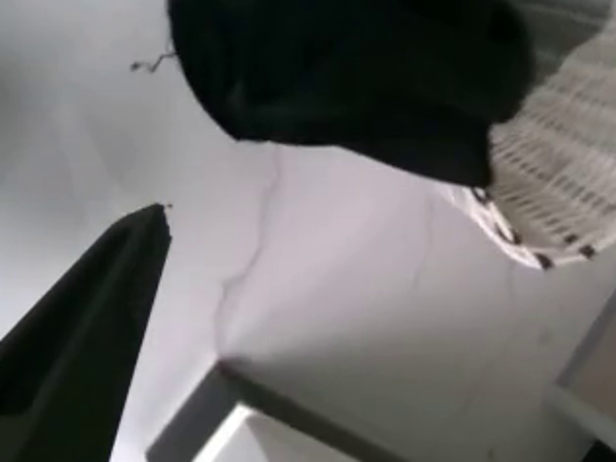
[INFO] the spot at pixel (385, 394) compared to the spot at pixel (221, 197), nearer: The spot at pixel (221, 197)
[INFO] the spot at pixel (435, 47) compared to the spot at pixel (535, 324), nearer: The spot at pixel (435, 47)
[INFO] the spot at pixel (80, 104) compared to the spot at pixel (383, 186), nearer: The spot at pixel (80, 104)
[INFO] point-to-point distance the spot at pixel (221, 197)–the spot at pixel (385, 394): 0.403 m
